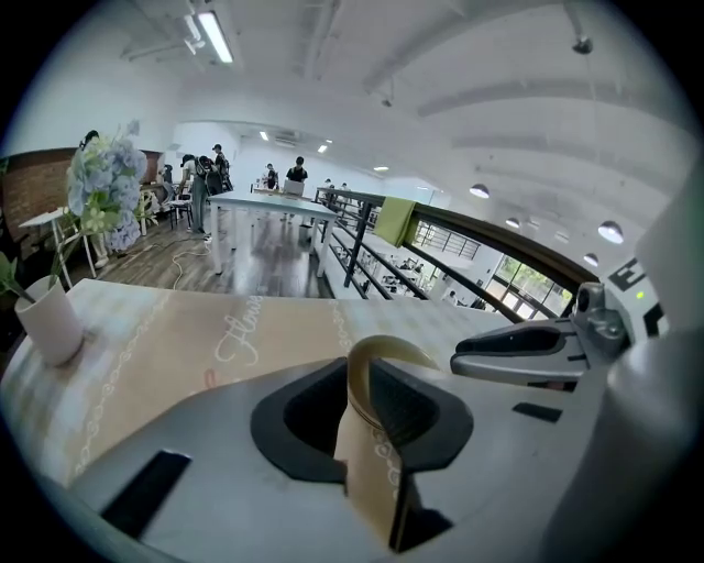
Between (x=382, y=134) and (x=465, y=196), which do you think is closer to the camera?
(x=382, y=134)

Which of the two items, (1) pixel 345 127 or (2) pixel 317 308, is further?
(1) pixel 345 127

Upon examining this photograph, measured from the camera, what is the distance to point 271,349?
193 millimetres

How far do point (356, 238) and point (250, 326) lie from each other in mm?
1276

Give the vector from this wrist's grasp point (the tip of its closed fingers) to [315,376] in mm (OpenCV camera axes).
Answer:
(-30, 0, -30)

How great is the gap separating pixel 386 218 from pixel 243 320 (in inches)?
37.57

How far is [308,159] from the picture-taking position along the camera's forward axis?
12.967 ft

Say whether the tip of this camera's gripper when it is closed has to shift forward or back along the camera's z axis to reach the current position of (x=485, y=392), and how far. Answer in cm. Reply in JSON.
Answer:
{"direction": "back", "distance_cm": 6.2}

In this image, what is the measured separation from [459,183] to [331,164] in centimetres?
370.6

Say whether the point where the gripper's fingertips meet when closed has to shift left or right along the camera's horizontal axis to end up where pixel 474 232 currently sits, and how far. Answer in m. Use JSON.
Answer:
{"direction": "right", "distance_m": 0.439}

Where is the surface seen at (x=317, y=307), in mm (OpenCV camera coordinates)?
(-70, 55, 296)

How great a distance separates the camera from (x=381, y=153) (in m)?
3.178

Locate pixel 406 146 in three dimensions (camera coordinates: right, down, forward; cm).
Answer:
(117.6, -303.6, 315.8)

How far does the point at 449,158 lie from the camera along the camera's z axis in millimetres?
3500

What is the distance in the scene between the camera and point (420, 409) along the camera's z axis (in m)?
0.059

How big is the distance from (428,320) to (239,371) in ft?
1.200

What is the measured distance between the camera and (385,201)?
1.016 meters

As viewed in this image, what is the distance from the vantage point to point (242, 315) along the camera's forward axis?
0.735ft

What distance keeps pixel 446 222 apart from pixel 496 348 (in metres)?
0.665

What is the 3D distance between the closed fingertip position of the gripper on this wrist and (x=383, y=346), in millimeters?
96

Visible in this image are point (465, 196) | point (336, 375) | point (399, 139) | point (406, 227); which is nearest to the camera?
point (336, 375)

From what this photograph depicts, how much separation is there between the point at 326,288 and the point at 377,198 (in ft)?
3.343

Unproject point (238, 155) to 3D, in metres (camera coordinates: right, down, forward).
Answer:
(-3.263, -3.401, 3.399)

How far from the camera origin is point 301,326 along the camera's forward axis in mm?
246

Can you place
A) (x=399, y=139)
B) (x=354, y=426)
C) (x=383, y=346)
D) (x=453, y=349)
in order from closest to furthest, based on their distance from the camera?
(x=354, y=426) < (x=383, y=346) < (x=453, y=349) < (x=399, y=139)

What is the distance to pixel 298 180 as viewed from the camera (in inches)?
115.59

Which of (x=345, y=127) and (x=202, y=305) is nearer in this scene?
(x=202, y=305)
